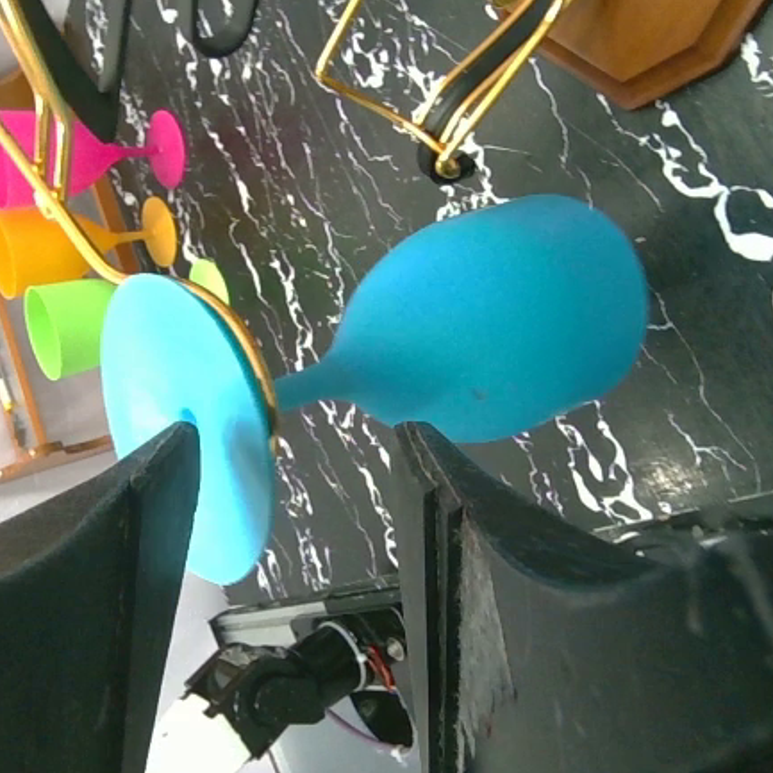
1. How deep is the bowl at (493, 341) relative to the fingertips, in the gripper's pointing direction?
a) 0.044 m
b) 0.031 m
a
2. how much to nudge the hand left or right for the bowl at (493, 341)
a) right: 0.053 m
b) left: 0.053 m
a
